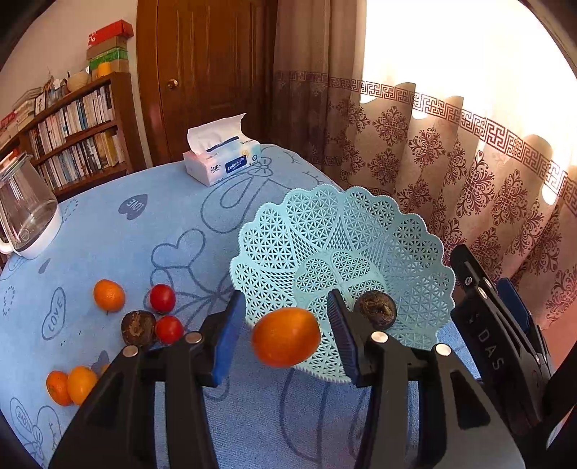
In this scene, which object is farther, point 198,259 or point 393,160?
point 393,160

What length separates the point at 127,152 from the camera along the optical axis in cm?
88.4

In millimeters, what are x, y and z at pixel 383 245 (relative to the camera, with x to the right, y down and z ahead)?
(119, 9, 254)

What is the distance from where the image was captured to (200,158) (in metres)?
0.346

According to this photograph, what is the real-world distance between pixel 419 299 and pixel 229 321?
19.5 cm

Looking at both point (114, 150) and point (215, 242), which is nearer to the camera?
point (215, 242)

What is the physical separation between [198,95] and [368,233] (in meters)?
1.261

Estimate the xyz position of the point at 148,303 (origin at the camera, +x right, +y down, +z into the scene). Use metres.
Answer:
(-0.150, 0.071, 0.201)

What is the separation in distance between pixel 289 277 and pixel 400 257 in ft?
0.435

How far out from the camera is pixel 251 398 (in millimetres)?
146

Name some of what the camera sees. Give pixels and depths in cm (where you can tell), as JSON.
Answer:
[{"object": "pale blue lattice basket", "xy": [360, 224], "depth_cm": 27.0}, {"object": "tissue pack", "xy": [223, 158], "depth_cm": 35.8}, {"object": "orange fruit", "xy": [286, 338], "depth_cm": 9.6}, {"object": "bookshelf", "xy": [78, 134]}, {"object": "glass kettle", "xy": [24, 216]}]

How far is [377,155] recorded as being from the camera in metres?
0.711

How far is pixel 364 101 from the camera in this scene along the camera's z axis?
597 mm

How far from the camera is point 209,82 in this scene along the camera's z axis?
983mm

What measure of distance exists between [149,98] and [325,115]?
100.0 cm

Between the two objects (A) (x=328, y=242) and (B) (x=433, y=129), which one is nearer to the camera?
(A) (x=328, y=242)

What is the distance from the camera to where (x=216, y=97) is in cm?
105.8

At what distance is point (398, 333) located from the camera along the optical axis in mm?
174
